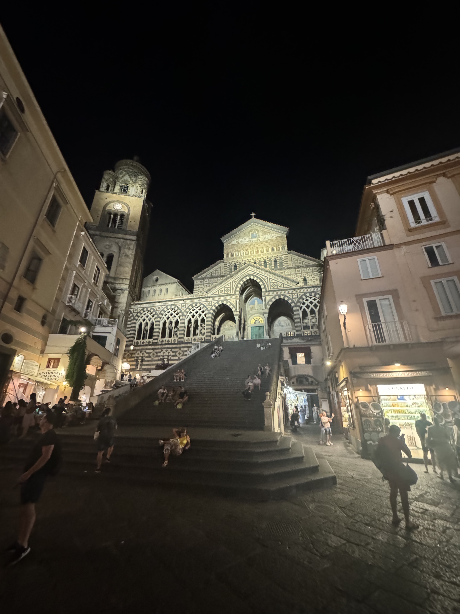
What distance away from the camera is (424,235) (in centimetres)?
1254

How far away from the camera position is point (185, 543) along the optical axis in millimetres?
3561

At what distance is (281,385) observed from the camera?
16719mm

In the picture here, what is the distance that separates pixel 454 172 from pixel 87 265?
25393mm

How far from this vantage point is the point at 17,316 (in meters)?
13.5

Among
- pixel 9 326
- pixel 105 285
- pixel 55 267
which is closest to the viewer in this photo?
pixel 9 326

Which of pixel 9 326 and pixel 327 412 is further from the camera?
pixel 327 412

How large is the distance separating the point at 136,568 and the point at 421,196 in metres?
17.8

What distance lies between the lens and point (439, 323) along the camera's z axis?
10.7m

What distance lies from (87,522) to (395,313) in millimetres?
12618

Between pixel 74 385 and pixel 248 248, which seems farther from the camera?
pixel 248 248

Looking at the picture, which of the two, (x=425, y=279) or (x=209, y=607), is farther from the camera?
(x=425, y=279)

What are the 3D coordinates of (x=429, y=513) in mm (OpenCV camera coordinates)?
(3793, 3932, 4832)

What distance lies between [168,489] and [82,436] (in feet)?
14.1

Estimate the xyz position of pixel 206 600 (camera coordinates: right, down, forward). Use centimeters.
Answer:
(-23, 295, 255)

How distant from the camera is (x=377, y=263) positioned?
12625 mm

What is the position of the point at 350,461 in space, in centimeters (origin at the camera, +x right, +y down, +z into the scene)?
(428, 547, 902)

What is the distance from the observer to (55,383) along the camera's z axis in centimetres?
1409

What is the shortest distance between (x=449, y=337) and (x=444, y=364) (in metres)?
1.17

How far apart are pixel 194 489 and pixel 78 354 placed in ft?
38.0

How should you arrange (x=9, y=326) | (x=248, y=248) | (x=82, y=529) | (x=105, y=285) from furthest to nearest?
1. (x=248, y=248)
2. (x=105, y=285)
3. (x=9, y=326)
4. (x=82, y=529)

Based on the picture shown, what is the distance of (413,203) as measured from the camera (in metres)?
13.6

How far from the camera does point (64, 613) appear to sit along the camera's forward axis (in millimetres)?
2338
